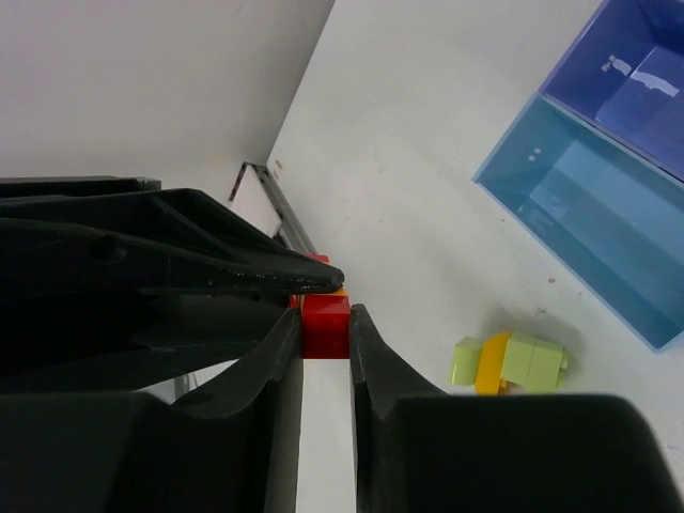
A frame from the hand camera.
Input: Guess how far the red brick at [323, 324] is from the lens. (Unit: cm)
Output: 13.9 cm
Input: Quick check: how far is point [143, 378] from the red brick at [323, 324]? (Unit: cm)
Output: 6.3 cm
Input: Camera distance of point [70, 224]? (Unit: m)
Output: 0.121 m
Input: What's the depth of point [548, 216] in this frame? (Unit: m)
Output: 0.343 m
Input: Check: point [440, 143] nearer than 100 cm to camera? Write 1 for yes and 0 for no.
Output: 1
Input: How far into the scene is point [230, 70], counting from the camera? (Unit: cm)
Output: 71.9 cm
